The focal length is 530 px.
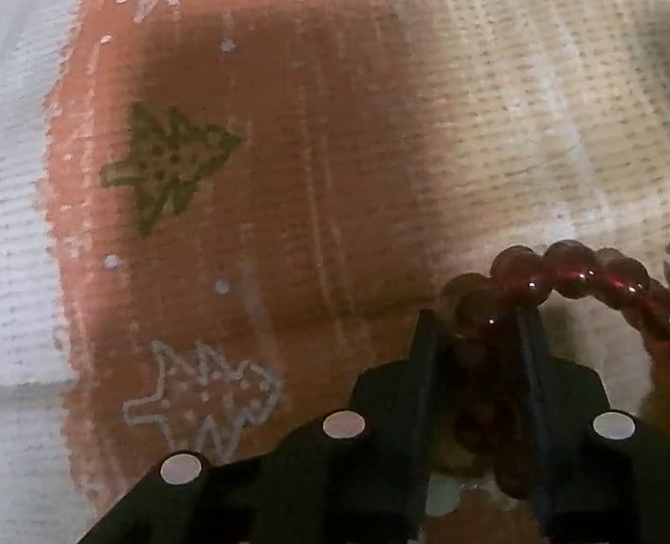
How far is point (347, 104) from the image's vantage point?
138 mm

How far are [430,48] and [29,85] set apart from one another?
0.14m

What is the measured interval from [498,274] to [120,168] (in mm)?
108

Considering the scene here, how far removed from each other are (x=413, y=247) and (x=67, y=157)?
10.9 cm

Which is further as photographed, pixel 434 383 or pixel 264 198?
pixel 264 198

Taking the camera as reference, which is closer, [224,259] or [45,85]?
[224,259]

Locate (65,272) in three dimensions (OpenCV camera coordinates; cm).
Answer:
(-8.0, 0.3, 14.1)

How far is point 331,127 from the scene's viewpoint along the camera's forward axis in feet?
0.45

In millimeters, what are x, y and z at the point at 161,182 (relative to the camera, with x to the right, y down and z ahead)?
(-49, -23, 142)

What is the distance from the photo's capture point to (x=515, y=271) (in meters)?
0.12

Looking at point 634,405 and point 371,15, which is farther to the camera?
point 371,15

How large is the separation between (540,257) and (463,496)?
0.06 m

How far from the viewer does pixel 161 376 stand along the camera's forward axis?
13.1cm

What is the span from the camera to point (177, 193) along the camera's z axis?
14.0 cm

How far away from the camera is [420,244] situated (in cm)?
12.7

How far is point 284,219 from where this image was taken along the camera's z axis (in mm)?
134

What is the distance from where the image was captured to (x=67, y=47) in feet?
0.52

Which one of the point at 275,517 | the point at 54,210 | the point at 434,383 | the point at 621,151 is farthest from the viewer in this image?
the point at 54,210

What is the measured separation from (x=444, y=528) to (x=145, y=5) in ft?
0.58

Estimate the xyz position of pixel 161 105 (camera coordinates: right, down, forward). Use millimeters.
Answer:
(-53, -46, 147)

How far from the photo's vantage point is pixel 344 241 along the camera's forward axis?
131 mm

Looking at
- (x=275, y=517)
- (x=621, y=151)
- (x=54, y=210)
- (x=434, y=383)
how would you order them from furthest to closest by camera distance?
(x=54, y=210) → (x=621, y=151) → (x=434, y=383) → (x=275, y=517)
